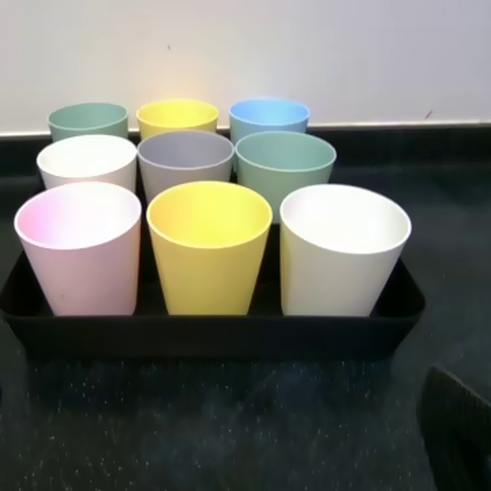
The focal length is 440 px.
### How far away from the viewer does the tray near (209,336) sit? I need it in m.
0.276 metres

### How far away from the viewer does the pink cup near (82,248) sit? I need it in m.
0.238 metres

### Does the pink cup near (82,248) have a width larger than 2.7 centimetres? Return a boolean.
true

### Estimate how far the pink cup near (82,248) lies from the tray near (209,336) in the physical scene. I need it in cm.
9.7 centimetres

